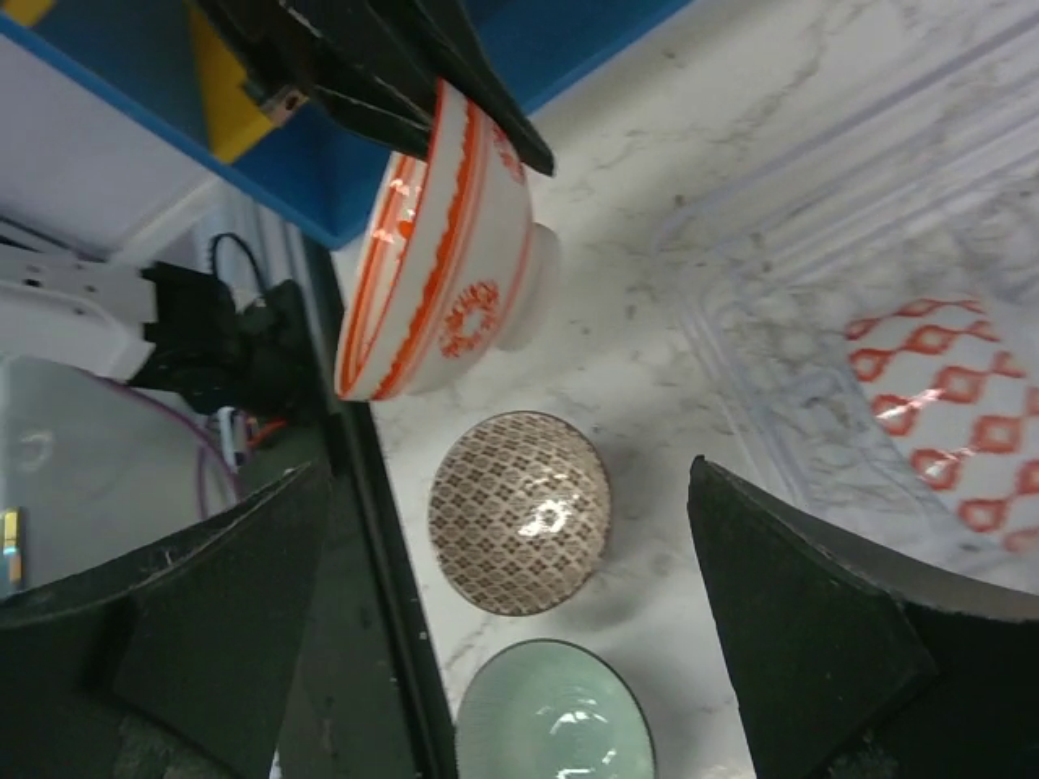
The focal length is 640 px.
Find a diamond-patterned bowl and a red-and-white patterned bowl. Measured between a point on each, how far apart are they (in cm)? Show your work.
Diamond-patterned bowl: pixel (521, 486), depth ≈ 41.8 cm
Red-and-white patterned bowl: pixel (939, 364), depth ≈ 22.9 cm
Gap in the image plane ≈ 16.7 cm
Depth gap = 41.8 - 22.9 = 18.9 cm
Distance = √(gap in the image plane² + depth gap²) = √(16.7² + 18.9²) = 25.2 cm
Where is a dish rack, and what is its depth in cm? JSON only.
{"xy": [906, 203], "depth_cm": 37.1}
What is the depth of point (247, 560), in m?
0.10
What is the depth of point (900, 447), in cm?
23.2
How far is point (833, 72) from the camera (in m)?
0.41
